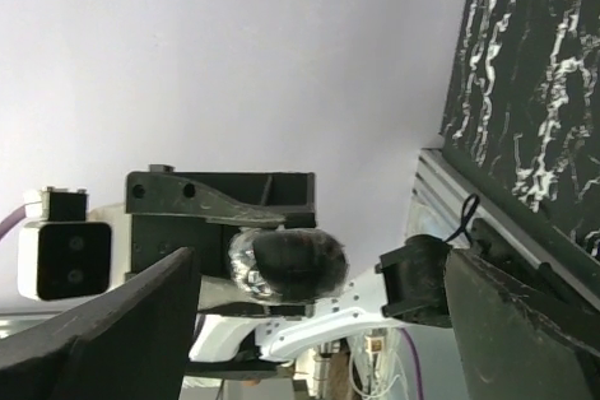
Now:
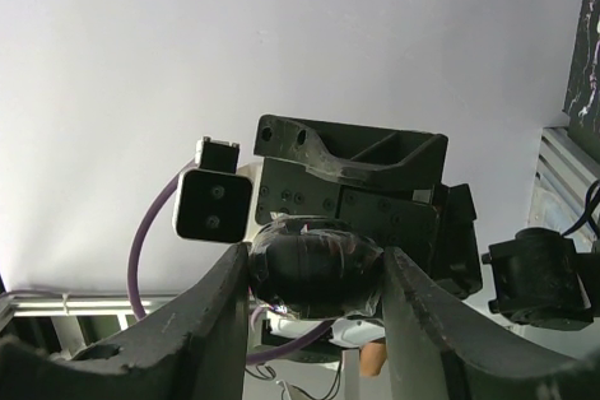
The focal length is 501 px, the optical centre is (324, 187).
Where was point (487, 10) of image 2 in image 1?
[377, 37]
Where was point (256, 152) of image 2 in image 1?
moved
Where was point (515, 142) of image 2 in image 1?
[396, 160]
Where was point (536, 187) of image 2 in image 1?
[414, 203]
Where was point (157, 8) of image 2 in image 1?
out of view
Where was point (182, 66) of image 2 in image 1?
[67, 62]
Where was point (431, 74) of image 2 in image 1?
[324, 92]
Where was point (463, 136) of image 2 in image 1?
[350, 153]
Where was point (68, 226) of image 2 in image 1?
out of view
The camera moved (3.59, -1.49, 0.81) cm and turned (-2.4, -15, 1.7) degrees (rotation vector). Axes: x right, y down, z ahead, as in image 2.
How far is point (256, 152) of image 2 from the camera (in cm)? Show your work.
In image 1: it moved, so can't triangulate
Depth by eye ≈ 26.6 cm
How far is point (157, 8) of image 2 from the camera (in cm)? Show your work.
In image 1: out of view, so can't triangulate
Depth by eye ≈ 66.6 cm
